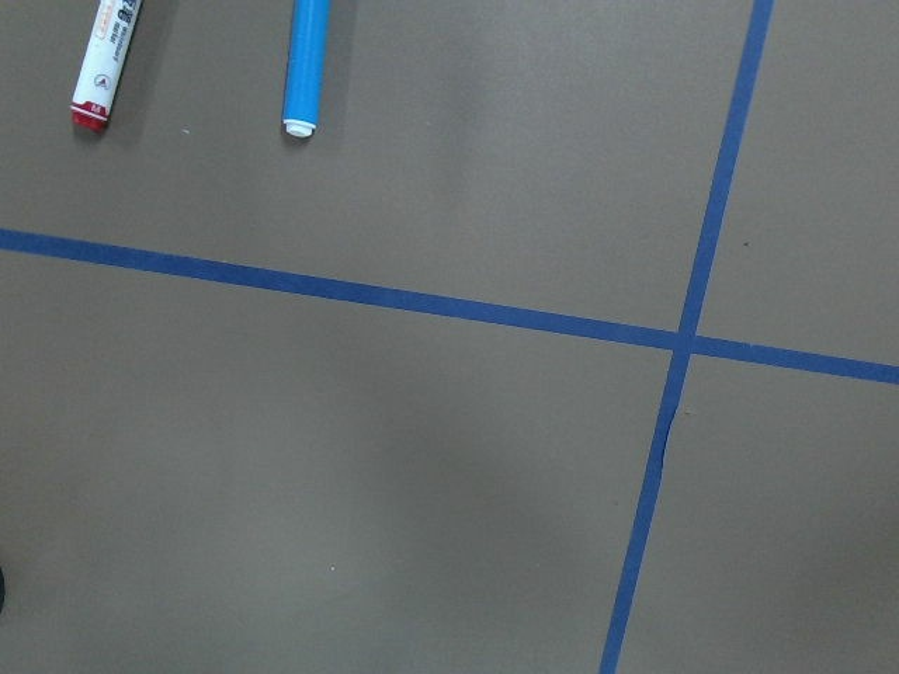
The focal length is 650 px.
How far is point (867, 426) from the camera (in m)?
0.367
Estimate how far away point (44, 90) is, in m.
0.305
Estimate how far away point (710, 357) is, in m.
0.353
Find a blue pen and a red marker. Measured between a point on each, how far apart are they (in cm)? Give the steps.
Blue pen: pixel (311, 84), depth ~ 30.3 cm
Red marker: pixel (107, 28), depth ~ 29.1 cm
Offset in the image plane ~ 9.2 cm
Depth offset = 30.3 - 29.1 = 1.2 cm
Total distance = sqrt(offset in the image plane**2 + depth offset**2) = sqrt(9.2**2 + 1.2**2) = 9.3 cm
